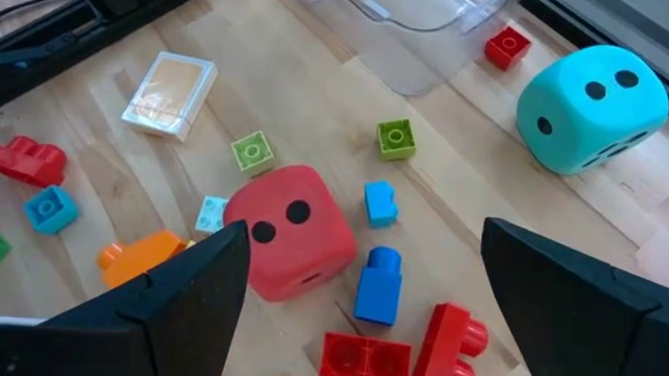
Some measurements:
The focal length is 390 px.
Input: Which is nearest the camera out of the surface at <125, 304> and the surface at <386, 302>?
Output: surface at <125, 304>
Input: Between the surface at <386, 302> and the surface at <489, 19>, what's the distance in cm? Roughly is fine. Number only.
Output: 28
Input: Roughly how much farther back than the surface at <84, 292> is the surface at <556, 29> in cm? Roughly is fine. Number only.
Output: 6
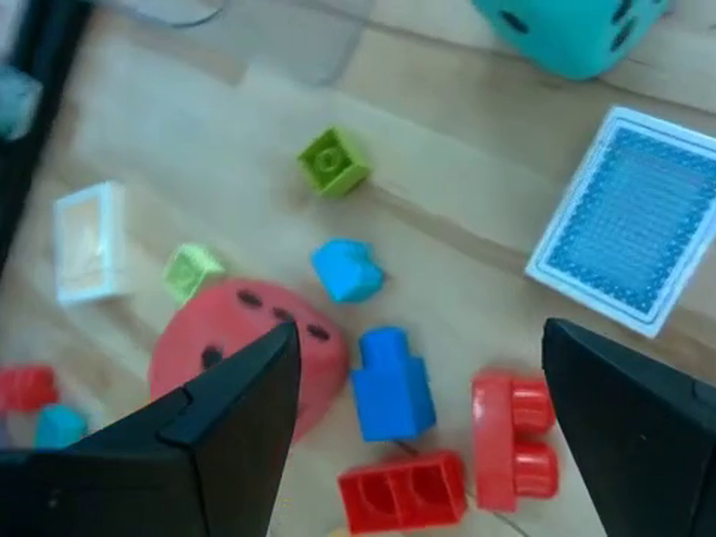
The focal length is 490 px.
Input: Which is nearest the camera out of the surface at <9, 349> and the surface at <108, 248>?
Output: surface at <108, 248>
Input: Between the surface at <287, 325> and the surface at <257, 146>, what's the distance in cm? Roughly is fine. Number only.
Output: 27
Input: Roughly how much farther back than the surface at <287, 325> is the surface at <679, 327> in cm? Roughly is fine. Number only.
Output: 11
